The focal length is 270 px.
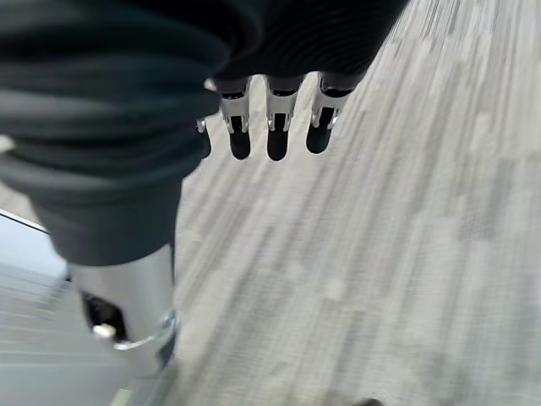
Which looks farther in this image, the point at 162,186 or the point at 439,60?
the point at 439,60

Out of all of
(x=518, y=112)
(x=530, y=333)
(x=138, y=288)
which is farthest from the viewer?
(x=518, y=112)

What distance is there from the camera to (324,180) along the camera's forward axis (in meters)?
0.729

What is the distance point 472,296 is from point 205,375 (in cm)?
57.6

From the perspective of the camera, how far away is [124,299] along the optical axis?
76 mm

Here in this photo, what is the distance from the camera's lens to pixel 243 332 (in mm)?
599

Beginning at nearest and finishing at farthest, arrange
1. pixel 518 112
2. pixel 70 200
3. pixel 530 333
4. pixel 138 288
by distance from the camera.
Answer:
pixel 70 200 < pixel 138 288 < pixel 530 333 < pixel 518 112

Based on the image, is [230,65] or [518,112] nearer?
[230,65]

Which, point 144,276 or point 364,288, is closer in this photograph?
point 144,276

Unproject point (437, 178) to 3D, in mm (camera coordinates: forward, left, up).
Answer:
(671, -451, 95)

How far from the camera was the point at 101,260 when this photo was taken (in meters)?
0.065

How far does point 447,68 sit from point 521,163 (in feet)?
1.229

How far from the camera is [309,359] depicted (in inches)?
21.40

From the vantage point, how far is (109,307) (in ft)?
0.259

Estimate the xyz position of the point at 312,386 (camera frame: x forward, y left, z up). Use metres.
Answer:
(0.523, -0.108, -0.332)

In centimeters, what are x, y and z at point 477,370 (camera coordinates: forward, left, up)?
(47.8, -39.7, -27.9)

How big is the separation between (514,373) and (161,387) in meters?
0.674

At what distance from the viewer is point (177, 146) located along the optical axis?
0.064 m

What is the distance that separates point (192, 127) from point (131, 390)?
0.602 metres

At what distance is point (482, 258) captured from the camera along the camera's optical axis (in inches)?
22.23

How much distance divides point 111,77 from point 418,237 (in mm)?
682

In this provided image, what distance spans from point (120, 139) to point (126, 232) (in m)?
0.023

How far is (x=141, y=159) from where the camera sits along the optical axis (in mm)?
58
